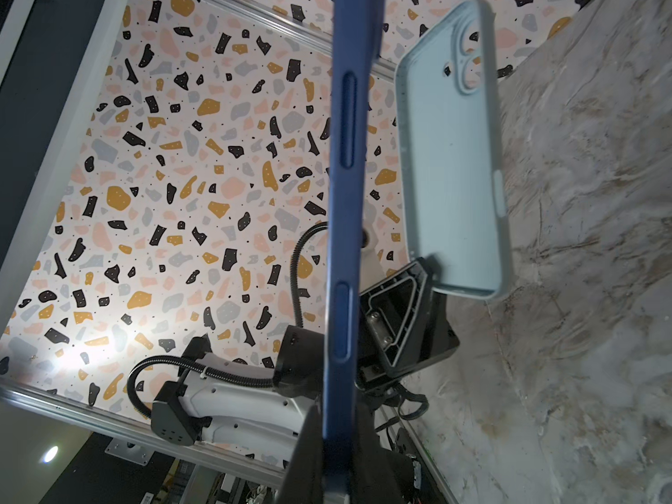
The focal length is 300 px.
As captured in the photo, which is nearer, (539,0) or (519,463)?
(519,463)

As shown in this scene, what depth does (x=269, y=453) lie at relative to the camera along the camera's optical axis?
0.429 meters

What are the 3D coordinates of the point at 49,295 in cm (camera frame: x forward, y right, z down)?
(77.3, -72.6, 10.2)

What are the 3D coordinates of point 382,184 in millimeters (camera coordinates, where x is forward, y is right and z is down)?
(825, 128, -173)

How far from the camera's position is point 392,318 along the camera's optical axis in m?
0.241

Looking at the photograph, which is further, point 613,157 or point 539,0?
point 539,0

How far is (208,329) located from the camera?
2.593ft

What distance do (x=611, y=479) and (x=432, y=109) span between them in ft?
0.985

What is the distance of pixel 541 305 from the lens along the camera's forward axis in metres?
0.363

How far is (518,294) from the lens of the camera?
40.7 cm

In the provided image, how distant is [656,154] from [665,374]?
0.634 ft

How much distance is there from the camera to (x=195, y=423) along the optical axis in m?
0.405

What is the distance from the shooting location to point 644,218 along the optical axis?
0.914ft

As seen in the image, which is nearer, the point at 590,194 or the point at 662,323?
the point at 662,323

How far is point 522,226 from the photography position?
0.445m

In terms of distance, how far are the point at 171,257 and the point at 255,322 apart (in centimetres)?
27.1

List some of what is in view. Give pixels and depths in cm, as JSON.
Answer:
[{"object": "phone", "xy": [345, 213], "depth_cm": 6.4}, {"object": "case", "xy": [448, 167], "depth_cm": 18.5}]

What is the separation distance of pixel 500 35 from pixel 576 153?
371mm
